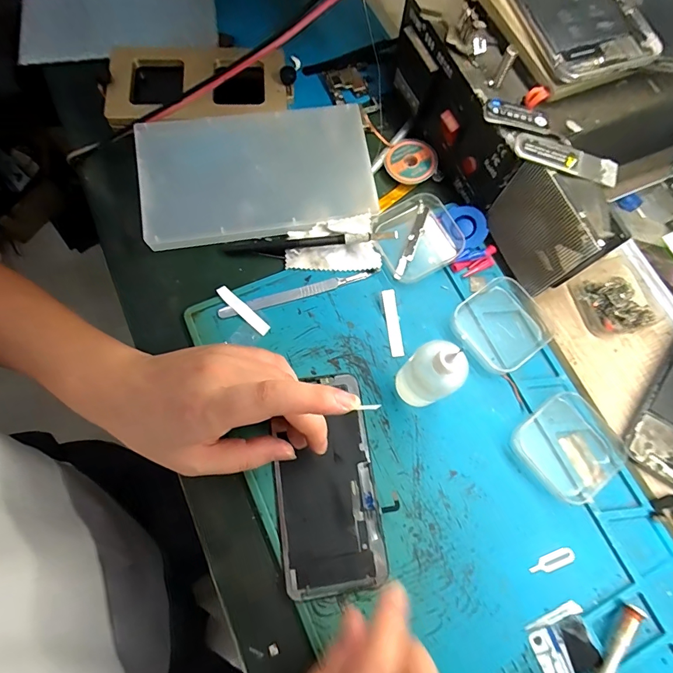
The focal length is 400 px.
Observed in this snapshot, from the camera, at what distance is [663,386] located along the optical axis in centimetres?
30.2

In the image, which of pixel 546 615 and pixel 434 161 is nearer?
pixel 546 615

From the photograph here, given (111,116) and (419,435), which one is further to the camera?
(111,116)

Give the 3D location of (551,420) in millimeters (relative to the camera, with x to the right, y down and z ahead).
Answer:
(157, 62, 294)

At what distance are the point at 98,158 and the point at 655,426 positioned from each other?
19.31 inches

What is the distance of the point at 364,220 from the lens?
328mm

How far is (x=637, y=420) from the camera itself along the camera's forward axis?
0.974 feet

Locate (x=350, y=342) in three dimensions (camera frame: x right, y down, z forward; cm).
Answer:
(1.1, 0.5, 31.0)

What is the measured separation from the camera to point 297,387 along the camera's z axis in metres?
0.212

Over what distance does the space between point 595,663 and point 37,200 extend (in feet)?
4.309

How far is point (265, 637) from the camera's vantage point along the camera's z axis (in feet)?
0.818

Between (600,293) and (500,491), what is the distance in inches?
7.04

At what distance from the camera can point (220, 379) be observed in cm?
22.6

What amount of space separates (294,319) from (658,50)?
29.4cm

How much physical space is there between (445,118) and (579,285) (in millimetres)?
176

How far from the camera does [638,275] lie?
13.28 inches

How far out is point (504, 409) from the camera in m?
0.301

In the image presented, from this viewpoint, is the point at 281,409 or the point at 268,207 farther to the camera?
the point at 268,207

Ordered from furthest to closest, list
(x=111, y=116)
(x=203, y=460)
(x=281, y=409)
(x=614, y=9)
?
(x=111, y=116) → (x=614, y=9) → (x=203, y=460) → (x=281, y=409)

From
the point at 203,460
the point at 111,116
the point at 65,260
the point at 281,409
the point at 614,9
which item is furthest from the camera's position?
the point at 65,260

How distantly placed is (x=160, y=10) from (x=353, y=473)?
0.498 meters

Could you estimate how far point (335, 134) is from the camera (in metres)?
0.334

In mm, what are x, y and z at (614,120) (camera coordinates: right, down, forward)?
(192, -149, 281)
